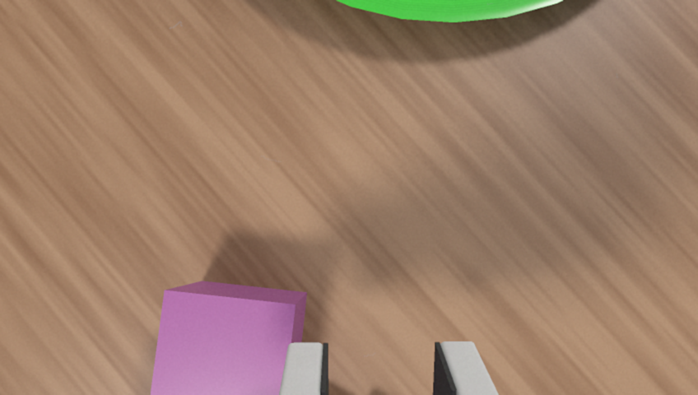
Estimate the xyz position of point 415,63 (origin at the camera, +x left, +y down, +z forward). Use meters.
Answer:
(-0.026, -0.053, 0.212)

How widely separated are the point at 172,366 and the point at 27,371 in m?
0.080

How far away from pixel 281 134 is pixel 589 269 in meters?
0.129

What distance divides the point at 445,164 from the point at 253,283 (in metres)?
0.087

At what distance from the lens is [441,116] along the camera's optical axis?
0.210 metres

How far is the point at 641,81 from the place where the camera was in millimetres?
210

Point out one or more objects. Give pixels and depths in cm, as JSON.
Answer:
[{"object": "cube", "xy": [225, 339], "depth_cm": 16.3}]

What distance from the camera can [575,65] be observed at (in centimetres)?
21.1

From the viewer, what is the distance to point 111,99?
0.212 metres

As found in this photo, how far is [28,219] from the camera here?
20.8 centimetres

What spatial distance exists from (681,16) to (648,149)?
55mm

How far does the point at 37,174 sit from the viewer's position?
8.25 inches

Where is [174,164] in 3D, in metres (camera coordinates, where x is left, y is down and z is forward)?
(0.068, -0.013, 0.209)

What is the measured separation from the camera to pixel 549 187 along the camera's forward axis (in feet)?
0.679

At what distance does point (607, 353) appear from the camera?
20.1cm
